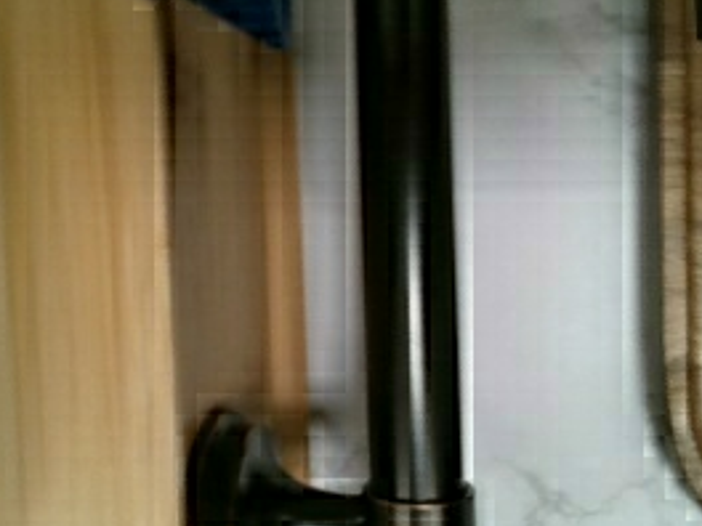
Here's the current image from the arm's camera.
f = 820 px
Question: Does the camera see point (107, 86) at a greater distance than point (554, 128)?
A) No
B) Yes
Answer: A)

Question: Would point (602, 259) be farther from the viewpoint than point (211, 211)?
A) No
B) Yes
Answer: B)

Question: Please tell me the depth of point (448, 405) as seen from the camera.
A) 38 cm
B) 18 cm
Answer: B)

